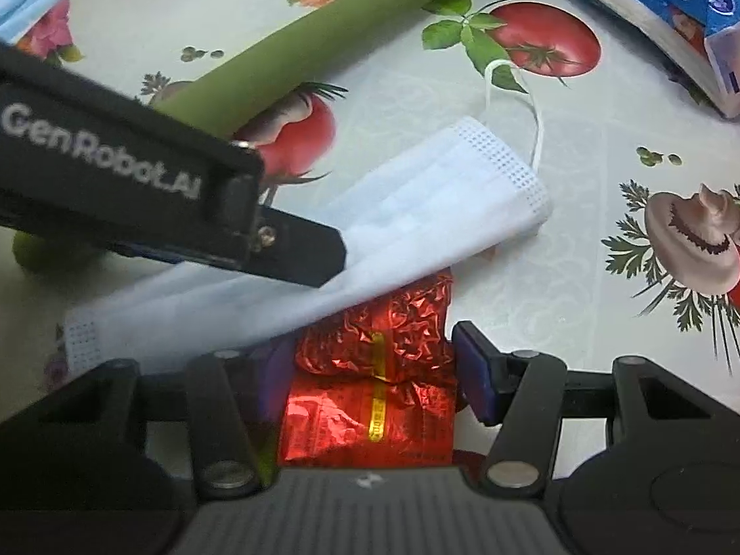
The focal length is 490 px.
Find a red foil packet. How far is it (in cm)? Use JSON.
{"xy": [391, 337], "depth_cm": 13.8}
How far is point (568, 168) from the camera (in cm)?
21.4
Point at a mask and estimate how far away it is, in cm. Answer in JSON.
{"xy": [460, 192], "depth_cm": 15.0}
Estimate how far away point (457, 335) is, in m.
0.13
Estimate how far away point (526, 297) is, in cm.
18.2
